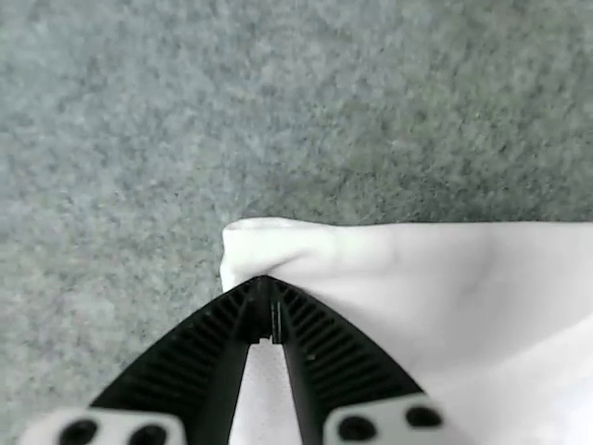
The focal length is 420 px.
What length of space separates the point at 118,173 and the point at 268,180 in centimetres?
4.0

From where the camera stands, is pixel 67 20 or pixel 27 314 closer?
pixel 67 20

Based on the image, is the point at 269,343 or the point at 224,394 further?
the point at 269,343

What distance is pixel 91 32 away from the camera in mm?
100

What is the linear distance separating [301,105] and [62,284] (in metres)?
0.084

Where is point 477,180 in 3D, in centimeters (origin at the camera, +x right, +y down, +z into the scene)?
(5.2, -1.0, 11.4)

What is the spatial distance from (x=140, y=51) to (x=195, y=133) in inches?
0.89

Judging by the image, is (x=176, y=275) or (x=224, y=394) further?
(x=176, y=275)

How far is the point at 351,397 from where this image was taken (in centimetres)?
8.2

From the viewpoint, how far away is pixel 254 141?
0.109 metres

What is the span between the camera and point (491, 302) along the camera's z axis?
0.397 feet

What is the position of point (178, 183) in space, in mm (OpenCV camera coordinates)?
(-28, -9, 112)

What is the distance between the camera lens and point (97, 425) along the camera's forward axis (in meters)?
0.072

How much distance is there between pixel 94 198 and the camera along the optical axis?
0.372ft

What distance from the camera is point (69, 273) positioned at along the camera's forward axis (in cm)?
12.0

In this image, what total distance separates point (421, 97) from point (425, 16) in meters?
0.019

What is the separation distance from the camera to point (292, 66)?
10.4cm

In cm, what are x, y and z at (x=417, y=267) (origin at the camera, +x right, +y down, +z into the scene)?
(3.7, 1.4, 11.6)

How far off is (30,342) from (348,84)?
0.389ft

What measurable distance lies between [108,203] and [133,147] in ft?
0.056

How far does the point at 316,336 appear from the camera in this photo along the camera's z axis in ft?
0.330
